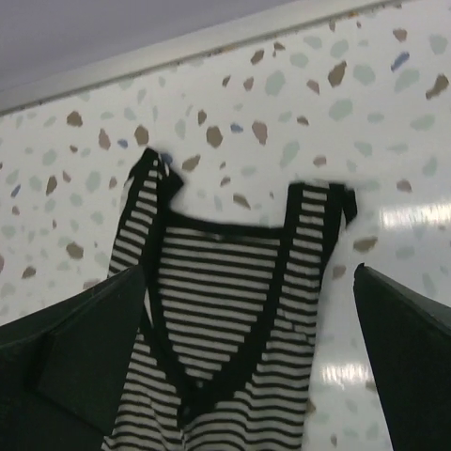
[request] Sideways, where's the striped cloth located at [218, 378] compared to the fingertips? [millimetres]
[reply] left 27 mm
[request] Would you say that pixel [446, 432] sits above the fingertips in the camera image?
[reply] no
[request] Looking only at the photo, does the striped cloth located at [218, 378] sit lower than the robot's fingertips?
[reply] yes
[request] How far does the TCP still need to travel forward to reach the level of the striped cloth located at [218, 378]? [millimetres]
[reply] about 22 mm
